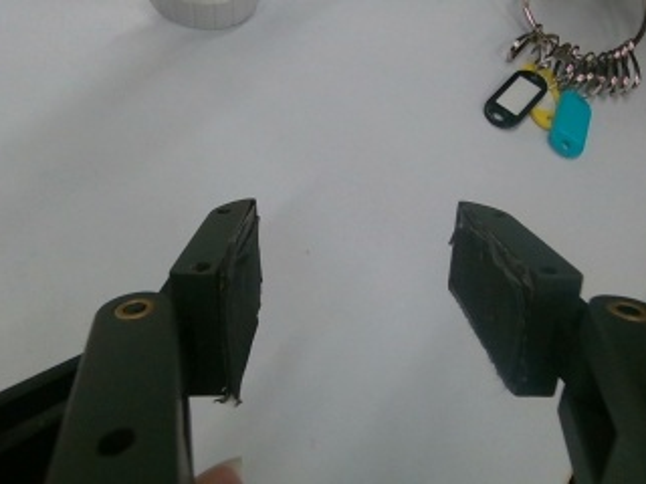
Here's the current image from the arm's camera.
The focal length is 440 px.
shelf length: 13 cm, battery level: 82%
Between the spot at [578, 65] and pixel [317, 152], what's the distance, in meters? Answer in a sentence. -> The direct distance between the spot at [578, 65] and pixel [317, 152] works out to 0.177 m.
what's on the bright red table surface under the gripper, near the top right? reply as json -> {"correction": "the surface is white, not red", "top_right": "a metal ring with colored tags"}
Find which of pixel [43, 33] and the spot at [578, 65] lies farther from the camera. Answer in a sentence. -> Between the spot at [578, 65] and pixel [43, 33], the one that lies farther from the camera is the spot at [578, 65].
Relative to the camera, is pixel [642, 35] farther off than pixel [348, 97]? Write 1 for yes and 0 for no. -> 1
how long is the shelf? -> 13 cm
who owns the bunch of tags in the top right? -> can't tell from the photo
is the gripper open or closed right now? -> it's open, with a wide gap between the two fingers.
